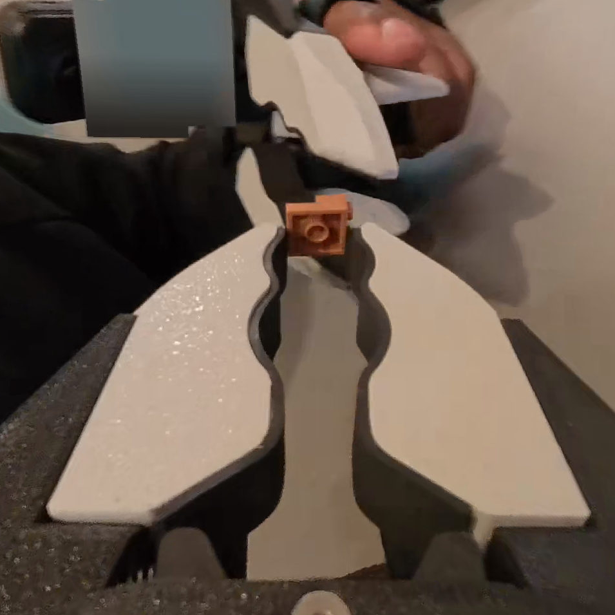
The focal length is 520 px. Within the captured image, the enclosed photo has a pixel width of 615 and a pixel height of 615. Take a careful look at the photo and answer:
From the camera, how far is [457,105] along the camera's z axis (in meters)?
0.22

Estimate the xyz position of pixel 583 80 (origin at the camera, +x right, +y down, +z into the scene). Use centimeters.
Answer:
(12.0, -10.0, 21.6)

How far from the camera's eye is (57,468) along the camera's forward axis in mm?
70

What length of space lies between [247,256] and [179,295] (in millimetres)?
18

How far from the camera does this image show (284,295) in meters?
0.34

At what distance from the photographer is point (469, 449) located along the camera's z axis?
0.07m

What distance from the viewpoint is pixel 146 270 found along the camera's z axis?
41.5cm

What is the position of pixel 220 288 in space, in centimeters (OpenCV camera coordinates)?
(-1.7, -0.4, 10.1)

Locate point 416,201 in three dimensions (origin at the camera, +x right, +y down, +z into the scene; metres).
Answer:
(0.058, -0.058, 0.271)

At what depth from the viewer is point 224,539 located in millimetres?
76

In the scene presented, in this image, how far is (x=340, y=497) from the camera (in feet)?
0.68

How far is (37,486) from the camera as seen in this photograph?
0.07 metres

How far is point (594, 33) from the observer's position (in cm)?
22.6

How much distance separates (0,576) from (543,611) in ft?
0.19
